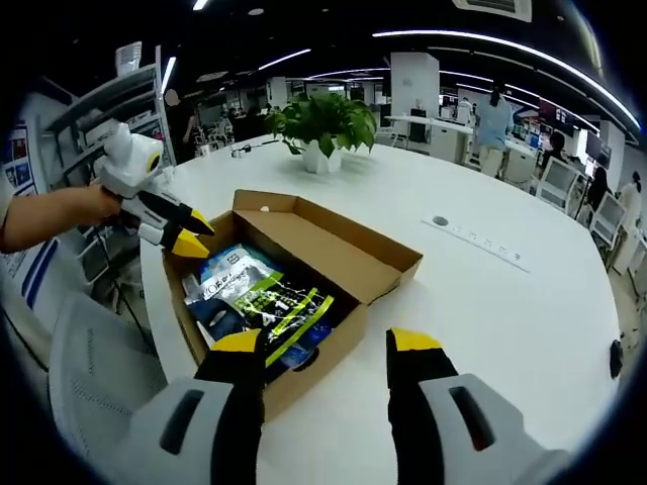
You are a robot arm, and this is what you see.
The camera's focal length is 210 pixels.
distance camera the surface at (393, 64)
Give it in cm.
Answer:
about 396.6 cm
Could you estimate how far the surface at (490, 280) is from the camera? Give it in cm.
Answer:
about 29.2 cm
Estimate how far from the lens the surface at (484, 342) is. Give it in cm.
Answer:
about 20.9 cm
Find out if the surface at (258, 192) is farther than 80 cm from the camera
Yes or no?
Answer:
no
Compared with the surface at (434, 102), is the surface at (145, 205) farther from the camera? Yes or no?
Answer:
no
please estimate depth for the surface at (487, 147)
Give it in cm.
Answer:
about 180.1 cm
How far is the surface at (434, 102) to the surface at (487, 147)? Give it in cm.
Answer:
about 333.5 cm
